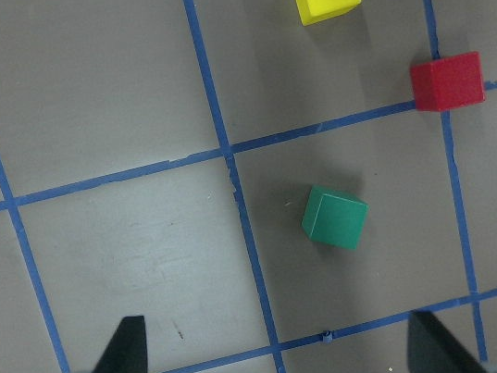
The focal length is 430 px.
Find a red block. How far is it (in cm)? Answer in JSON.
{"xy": [446, 83], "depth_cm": 41.5}
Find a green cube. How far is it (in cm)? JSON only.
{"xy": [333, 220], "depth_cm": 43.1}
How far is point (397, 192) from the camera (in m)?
0.481
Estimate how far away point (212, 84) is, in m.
0.454
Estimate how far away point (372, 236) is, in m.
0.487
